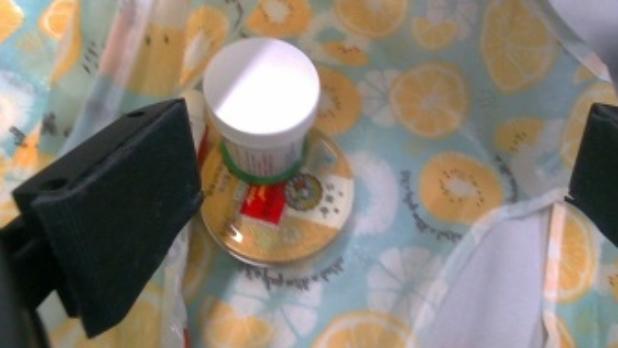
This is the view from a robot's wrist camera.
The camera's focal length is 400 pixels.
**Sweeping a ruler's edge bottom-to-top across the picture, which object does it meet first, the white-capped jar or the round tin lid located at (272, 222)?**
the round tin lid

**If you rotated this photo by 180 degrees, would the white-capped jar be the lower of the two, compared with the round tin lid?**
yes

